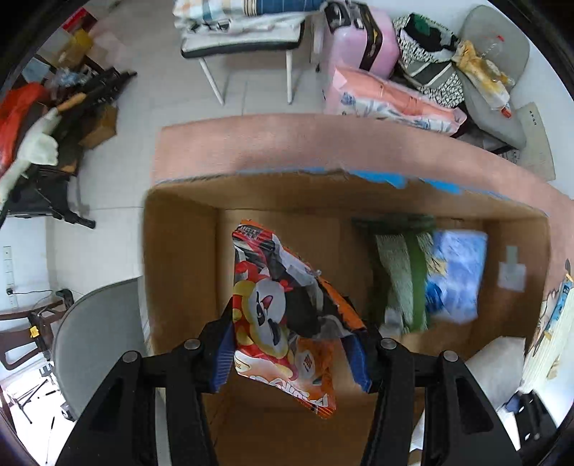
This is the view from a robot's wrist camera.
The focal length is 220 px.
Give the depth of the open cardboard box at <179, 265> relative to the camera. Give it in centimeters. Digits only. 14.5
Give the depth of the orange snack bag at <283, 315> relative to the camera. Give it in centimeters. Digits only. 9.1
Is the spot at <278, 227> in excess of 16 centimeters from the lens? yes
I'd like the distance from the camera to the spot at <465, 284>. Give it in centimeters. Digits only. 16.3
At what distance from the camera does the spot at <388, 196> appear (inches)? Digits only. 5.1
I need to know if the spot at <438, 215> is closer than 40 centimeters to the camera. yes
